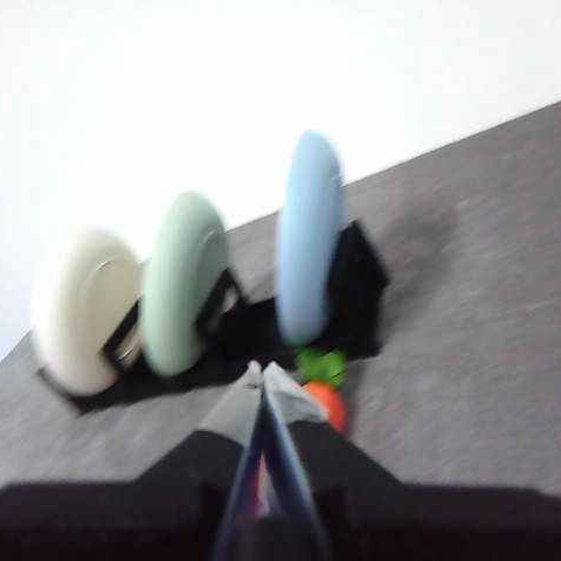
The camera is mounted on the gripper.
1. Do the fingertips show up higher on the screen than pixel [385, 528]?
yes
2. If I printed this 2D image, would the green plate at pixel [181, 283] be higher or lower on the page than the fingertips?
higher
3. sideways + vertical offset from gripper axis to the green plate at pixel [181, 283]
left: 3.0 in, then down: 4.4 in
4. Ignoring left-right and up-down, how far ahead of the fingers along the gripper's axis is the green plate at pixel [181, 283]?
13.6 in
